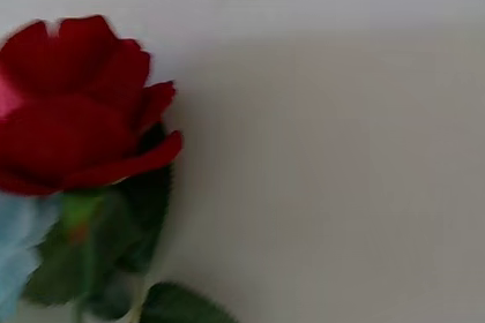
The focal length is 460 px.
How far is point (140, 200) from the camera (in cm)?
21.3
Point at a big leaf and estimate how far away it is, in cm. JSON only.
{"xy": [149, 198], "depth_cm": 21.5}
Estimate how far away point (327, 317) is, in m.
0.210
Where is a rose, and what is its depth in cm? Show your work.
Location: (77, 104)
Edge pixels: (77, 19), (93, 186)
Size in the image = sqrt((93 - 77)^2 + (186 - 19)^2) = 168 px
Physical size: about 6.0 cm
Depth = focal length * physical size / size in the image = 460 * 6.0 / 168 = 16.4 cm
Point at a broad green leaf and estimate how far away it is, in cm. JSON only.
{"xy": [168, 316], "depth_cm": 22.1}
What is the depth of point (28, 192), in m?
0.157
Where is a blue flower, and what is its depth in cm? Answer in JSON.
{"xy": [22, 227], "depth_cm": 15.3}
